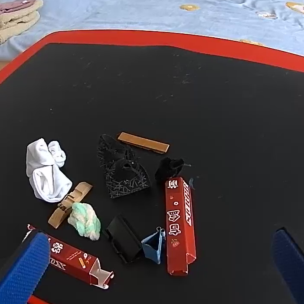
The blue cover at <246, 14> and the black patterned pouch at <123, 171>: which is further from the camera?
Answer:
the blue cover
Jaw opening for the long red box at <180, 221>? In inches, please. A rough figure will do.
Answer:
about 1 inch
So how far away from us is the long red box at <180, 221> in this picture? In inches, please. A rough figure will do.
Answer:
about 9 inches
